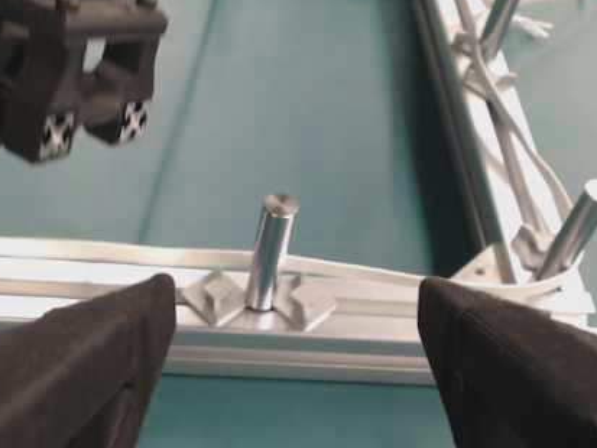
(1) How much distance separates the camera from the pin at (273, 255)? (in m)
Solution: 0.328 m
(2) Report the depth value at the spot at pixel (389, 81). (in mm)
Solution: 517 mm
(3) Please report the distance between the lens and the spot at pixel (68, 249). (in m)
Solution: 0.370 m
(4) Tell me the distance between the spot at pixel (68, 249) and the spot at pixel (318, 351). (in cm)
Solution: 11.0 cm
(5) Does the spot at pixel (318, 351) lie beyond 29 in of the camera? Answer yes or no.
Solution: No
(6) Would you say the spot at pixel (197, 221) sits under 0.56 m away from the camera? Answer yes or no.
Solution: Yes
